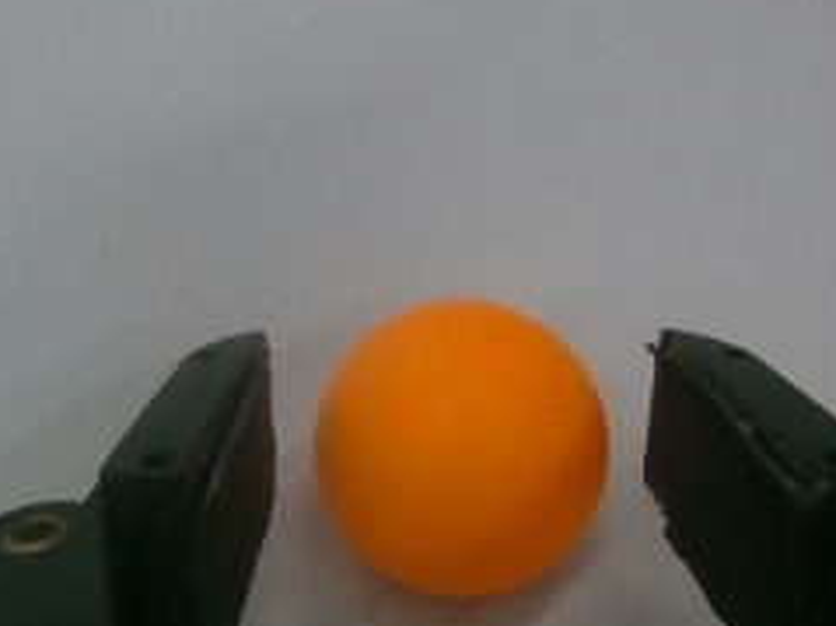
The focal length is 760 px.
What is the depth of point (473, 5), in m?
0.181
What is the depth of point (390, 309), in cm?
13.9
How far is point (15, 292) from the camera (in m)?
0.135
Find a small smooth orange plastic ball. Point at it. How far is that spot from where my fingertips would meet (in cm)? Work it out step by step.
Where the fingertips would meet: pixel (453, 393), depth ≈ 11.4 cm
Small smooth orange plastic ball: pixel (463, 438), depth ≈ 9.1 cm
Forward = object depth − fingertip depth = 9.1 − 11.4 = -2.3 cm
Right of the fingertips ≈ -0.1 cm
Down from the fingertips ≈ 0.4 cm
Straight-line distance = √(forward² + right² + down²) = √((-2.3)² + (-0.1)² + 0.4²) = 2.3 cm
